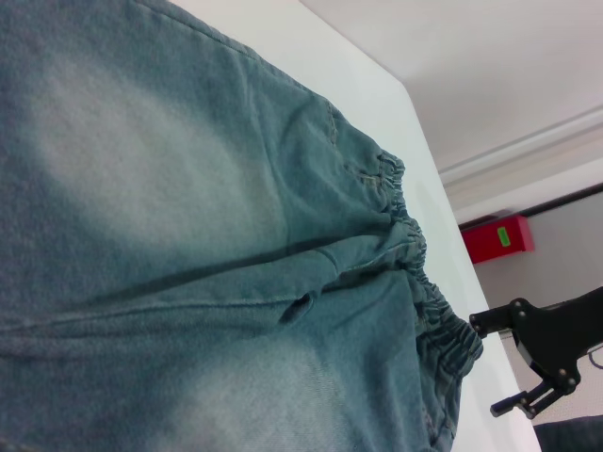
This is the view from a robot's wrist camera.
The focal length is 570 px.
Input: How much is the distance from the spot at (381, 289) to the spot at (443, 98) (cm)?
Output: 62.4 cm
Input: depth from camera for the spot at (154, 273)
In cm, please.
Output: 26.3 cm
Input: Which one is less deep in the scene, the spot at (490, 136) or the spot at (381, 289)?
Output: The spot at (381, 289)
Input: Looking at this photo, what's the depth of the spot at (448, 158) (cm)?
Output: 134.3 cm
Input: Between the spot at (273, 154) and the spot at (262, 346), which is nearer the lens?
Output: The spot at (262, 346)
Input: If I drew a straight line from the spot at (490, 136) to the spot at (262, 346), how long would it be (cm)?
Output: 108.9 cm
Input: Tell me if the spot at (443, 98) is beyond 200 cm from the camera. Reply YES or NO.
Output: NO
